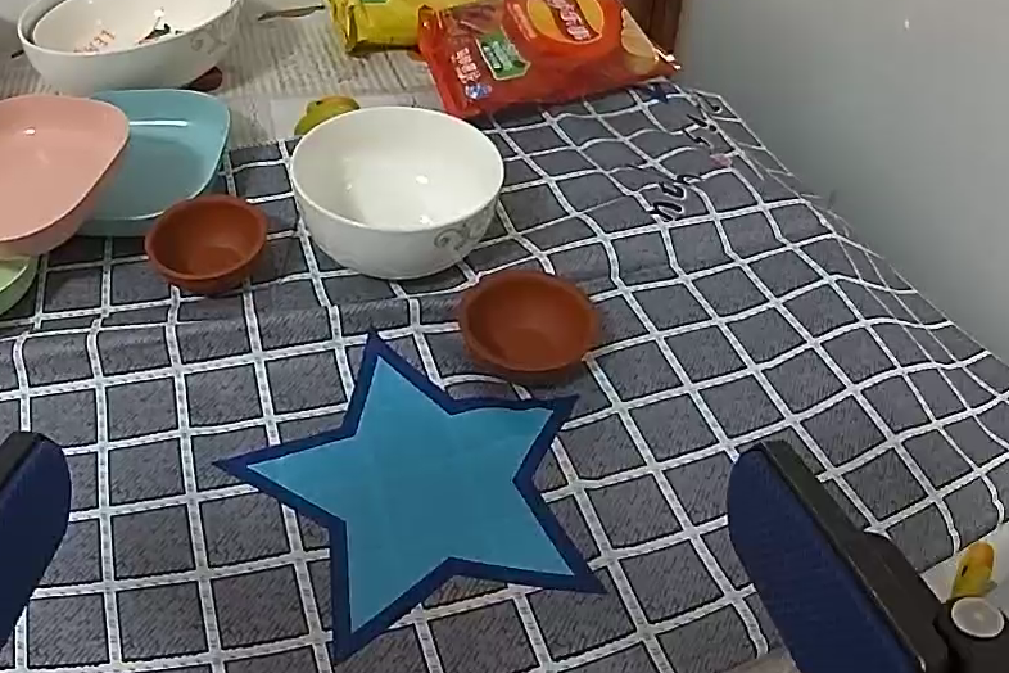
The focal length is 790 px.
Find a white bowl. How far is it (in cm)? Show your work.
Pixel: (392, 186)
Opposite edges: (295, 193), (498, 193)
Apparent size = 498 - 295 = 203 px
Physical size: about 11.7 cm
Depth = focal length * physical size / apparent size = 790 * 11.7 / 203 = 45.5 cm
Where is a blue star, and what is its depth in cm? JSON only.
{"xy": [420, 488], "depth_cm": 34.9}
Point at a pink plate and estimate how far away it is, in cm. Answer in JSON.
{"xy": [7, 186], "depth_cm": 47.8}
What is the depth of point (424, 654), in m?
0.286
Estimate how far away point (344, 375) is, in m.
0.406
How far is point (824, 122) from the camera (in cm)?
63.2
